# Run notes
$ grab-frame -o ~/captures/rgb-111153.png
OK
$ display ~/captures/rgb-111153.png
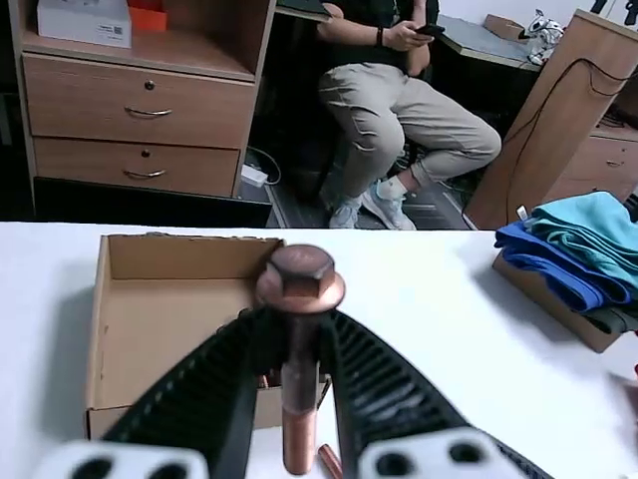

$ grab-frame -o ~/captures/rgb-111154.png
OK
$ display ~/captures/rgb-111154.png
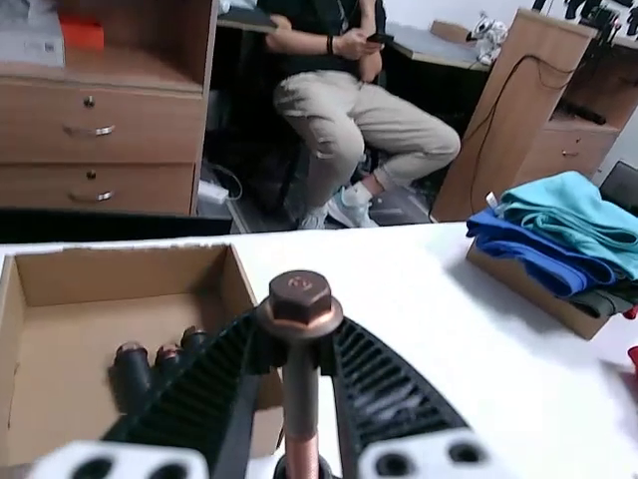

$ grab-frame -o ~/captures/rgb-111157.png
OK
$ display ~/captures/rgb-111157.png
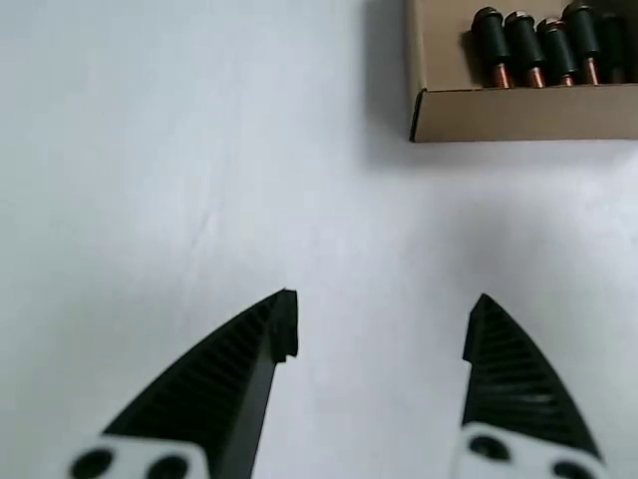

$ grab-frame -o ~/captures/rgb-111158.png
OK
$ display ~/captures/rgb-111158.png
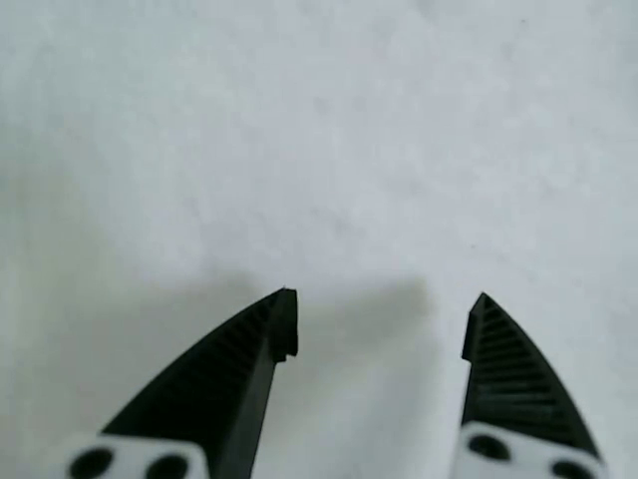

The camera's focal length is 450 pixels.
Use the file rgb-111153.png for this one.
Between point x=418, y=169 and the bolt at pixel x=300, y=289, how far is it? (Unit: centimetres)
177.9
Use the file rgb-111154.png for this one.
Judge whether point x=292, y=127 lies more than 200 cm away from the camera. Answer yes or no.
no
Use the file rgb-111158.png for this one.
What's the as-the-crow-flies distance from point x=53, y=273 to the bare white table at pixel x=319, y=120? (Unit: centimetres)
9.9
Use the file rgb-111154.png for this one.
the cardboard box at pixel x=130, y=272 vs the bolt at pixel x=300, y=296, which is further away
cardboard box
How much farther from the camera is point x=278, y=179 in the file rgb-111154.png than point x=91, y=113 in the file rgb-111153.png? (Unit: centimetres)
96.4
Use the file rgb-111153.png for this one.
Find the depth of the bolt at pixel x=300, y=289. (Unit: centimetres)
11.0
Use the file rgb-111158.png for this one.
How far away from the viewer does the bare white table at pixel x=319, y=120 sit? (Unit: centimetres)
14.7
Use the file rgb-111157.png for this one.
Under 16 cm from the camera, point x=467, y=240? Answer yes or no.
no
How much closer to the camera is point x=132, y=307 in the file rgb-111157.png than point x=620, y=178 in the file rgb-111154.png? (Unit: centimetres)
221.9
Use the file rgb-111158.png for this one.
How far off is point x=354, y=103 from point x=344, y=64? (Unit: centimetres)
1.4
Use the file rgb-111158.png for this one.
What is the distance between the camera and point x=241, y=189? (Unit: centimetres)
14.5
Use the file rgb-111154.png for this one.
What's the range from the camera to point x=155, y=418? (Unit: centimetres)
8.5
